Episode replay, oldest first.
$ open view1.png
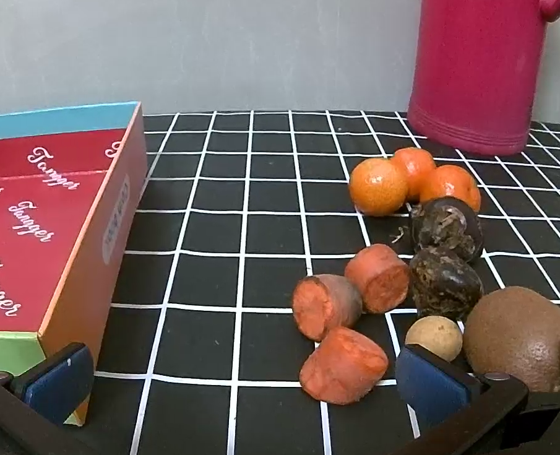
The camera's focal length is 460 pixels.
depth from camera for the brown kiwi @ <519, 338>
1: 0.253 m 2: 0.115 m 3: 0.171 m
3: 0.171 m
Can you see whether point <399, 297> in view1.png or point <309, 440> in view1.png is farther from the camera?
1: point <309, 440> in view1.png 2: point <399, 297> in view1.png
2: point <399, 297> in view1.png
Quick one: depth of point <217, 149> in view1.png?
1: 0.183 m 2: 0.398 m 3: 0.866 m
2: 0.398 m
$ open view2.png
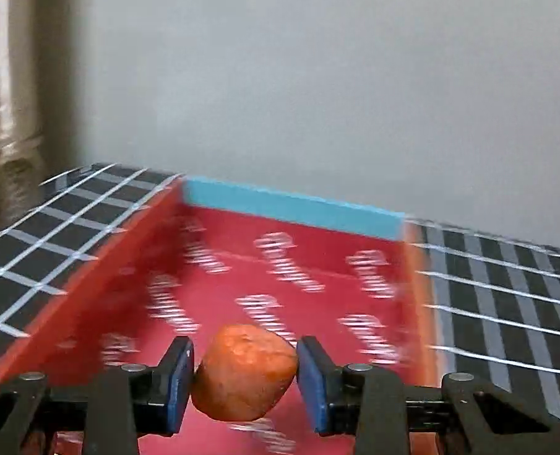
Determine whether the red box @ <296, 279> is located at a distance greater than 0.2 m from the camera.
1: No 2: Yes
2: Yes
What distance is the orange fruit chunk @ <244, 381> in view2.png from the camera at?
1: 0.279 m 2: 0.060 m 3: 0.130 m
3: 0.130 m
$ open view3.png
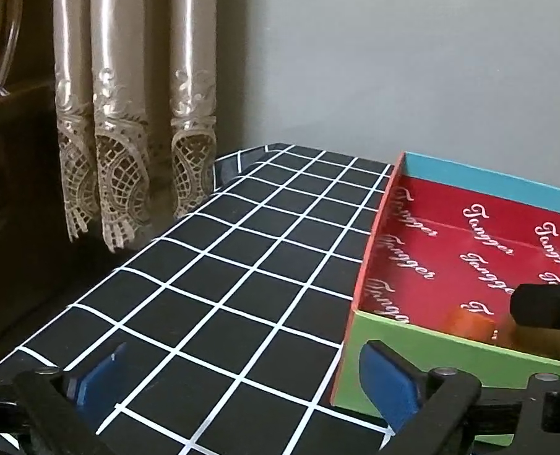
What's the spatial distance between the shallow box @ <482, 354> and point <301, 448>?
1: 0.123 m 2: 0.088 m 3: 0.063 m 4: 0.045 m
2: 0.088 m
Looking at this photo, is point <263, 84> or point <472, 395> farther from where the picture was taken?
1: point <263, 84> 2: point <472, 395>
1: point <263, 84>
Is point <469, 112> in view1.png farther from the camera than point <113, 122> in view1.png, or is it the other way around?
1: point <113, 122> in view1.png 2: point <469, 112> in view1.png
2: point <469, 112> in view1.png
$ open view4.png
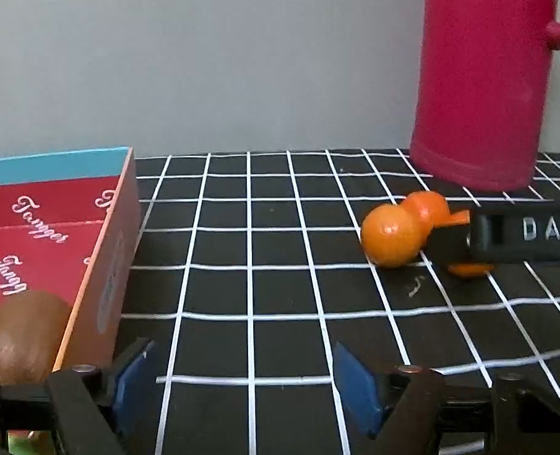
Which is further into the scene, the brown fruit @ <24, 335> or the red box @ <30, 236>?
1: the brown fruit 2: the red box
2: the red box
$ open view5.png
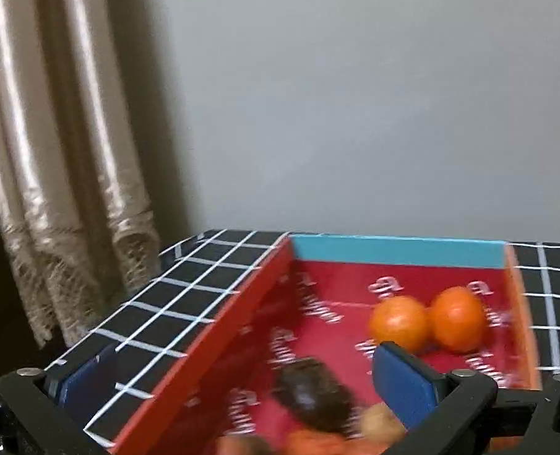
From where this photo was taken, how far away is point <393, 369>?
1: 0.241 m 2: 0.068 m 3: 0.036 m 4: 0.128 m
4: 0.128 m
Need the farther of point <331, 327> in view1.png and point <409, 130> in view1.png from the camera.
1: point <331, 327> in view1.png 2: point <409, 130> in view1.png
2: point <409, 130> in view1.png
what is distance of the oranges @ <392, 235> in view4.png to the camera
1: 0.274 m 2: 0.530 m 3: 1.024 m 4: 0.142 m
1: 0.274 m
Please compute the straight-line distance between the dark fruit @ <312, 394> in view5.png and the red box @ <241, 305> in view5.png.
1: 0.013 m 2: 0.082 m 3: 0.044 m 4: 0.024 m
2: 0.082 m
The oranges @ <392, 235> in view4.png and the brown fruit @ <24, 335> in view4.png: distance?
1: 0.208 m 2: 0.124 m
1: 0.208 m
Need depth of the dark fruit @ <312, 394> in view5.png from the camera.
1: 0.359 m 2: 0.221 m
2: 0.221 m
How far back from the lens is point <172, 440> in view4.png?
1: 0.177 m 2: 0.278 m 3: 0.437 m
1: 0.177 m
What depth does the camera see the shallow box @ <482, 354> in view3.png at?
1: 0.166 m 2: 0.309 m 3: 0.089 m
1: 0.166 m
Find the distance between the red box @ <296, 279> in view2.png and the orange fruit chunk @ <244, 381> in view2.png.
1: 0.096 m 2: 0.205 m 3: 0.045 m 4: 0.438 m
2: 0.205 m
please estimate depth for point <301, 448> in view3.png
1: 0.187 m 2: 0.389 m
1: 0.187 m
